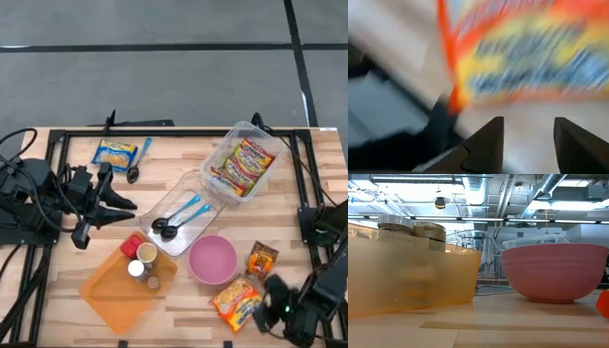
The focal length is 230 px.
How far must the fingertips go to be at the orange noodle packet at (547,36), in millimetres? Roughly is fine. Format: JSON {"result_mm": 62}
